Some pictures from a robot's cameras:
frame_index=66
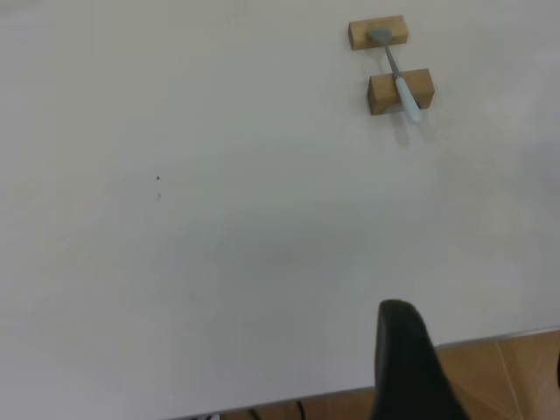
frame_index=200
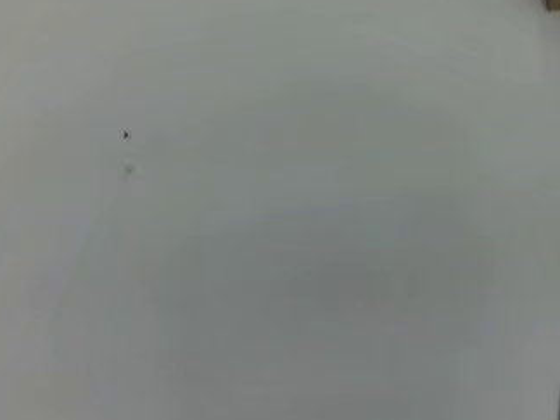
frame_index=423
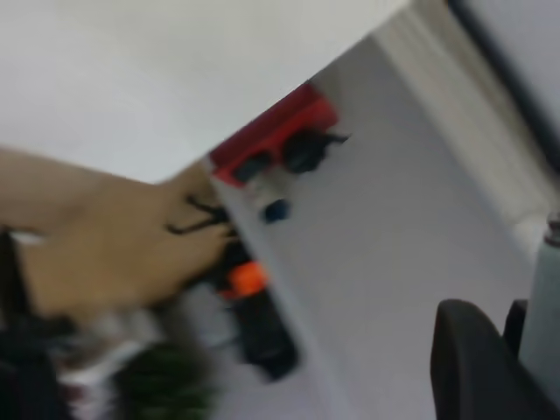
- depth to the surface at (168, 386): 433.2 centimetres
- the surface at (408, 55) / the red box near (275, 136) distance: 41.6 centimetres
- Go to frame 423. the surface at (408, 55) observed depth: 123.3 centimetres
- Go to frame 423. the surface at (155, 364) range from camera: 440.1 centimetres
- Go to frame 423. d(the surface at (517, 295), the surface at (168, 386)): 351.1 centimetres
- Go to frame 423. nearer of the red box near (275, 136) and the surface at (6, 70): The surface at (6, 70)
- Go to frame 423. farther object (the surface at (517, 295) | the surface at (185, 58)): The surface at (517, 295)
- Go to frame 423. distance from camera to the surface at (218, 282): 384.4 centimetres
